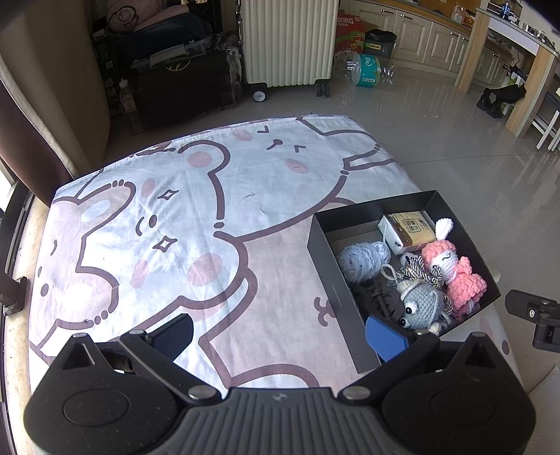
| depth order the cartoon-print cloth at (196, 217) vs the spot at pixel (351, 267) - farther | cartoon-print cloth at (196, 217) |
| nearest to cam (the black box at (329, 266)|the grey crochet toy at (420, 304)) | grey crochet toy |
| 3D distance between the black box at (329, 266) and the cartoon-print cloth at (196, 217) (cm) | 20.9 |
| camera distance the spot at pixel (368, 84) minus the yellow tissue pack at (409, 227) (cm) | 67.2 |
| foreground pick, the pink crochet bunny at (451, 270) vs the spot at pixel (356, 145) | pink crochet bunny at (451, 270) |
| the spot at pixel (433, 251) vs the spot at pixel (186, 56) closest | spot at pixel (433, 251) |
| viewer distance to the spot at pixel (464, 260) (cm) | 26.5 |
